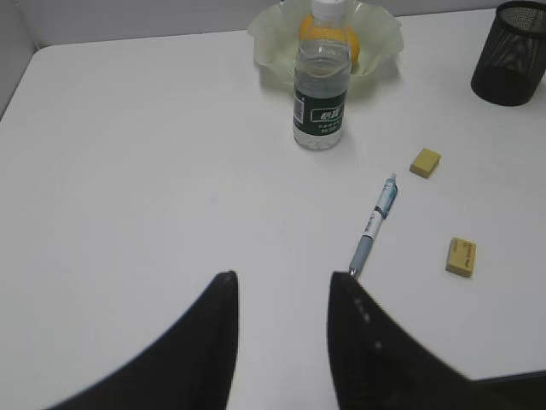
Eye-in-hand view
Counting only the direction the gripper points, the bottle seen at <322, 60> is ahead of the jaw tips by 33.7 cm.
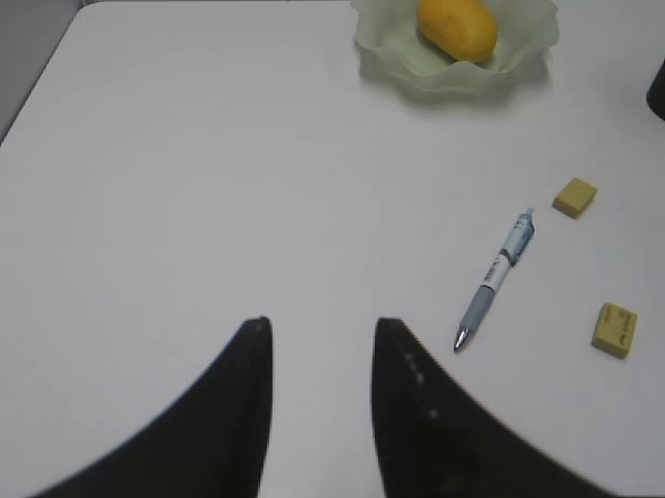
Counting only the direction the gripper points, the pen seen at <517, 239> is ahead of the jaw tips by 29.2 cm.
